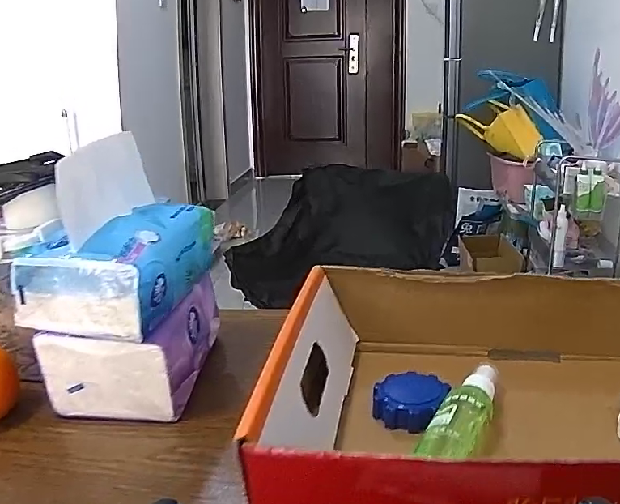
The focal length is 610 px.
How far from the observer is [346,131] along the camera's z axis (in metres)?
4.711

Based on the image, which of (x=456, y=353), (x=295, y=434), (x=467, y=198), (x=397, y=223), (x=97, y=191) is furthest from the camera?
(x=467, y=198)

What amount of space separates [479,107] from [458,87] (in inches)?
9.29

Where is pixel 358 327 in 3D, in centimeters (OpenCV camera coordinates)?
(3.8, 5.9, 46.9)

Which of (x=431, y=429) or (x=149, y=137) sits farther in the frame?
(x=149, y=137)

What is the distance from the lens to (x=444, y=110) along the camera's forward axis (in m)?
3.000

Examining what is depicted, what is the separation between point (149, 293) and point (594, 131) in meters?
2.258

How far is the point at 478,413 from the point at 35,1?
2847 millimetres

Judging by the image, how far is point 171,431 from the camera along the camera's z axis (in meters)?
0.385

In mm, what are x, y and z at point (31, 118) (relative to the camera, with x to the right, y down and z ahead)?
(-1325, -671, 2632)

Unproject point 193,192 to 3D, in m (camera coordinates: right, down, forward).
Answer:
(-0.734, -0.384, 3.752)

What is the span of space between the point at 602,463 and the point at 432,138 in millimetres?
4023

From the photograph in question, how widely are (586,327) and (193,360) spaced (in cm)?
30.3

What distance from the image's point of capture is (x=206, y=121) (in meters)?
3.976

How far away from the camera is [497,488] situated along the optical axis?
0.234 metres

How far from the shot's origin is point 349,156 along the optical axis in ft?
15.662

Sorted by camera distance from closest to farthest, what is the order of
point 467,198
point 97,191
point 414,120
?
point 97,191 → point 467,198 → point 414,120

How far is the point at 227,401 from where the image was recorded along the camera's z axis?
0.419m

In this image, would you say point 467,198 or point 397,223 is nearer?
point 397,223

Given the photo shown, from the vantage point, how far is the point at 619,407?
0.379 m

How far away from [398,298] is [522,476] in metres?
0.236

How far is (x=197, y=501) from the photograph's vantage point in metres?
0.316

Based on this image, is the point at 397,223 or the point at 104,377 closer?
the point at 104,377
